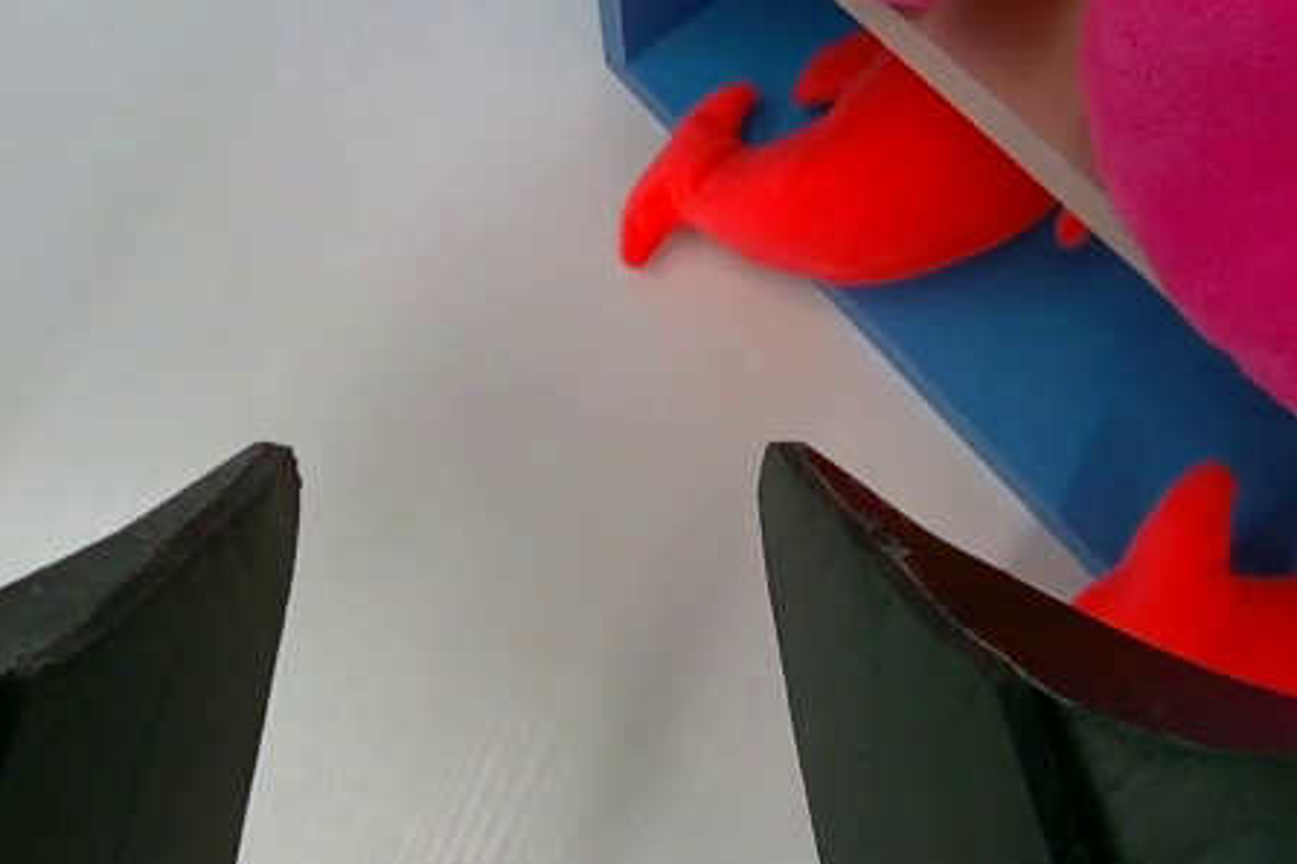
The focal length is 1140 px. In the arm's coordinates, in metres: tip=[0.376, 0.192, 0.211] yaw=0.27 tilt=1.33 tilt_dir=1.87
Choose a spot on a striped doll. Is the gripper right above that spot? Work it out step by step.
Striped doll: at (1289, 10)
Where the gripper would land: (608, 684)
Error right in the image ≈ 0.092 m
Error up in the image ≈ 0.041 m
Image right, in the arm's axes = (cos(yaw), sin(yaw)) = (cos(0.27), sin(0.27)) = (0.964, 0.267)
Image up, in the arm's axes = (-sin(yaw), cos(yaw)) = (-0.267, 0.964)
Move = error right × image right + error up × image up = 0.092 × (0.964, 0.267) + 0.041 × (-0.267, 0.964) = (0.078, 0.064) m
New position = tip + move = (0.376, 0.192) + (0.078, 0.064) = (0.454, 0.256) m
Distance to move = √(0.078² + 0.064²) = 0.101 m
Lined up (within 0.02 m)? 0.101 ≥ 0.02, so no
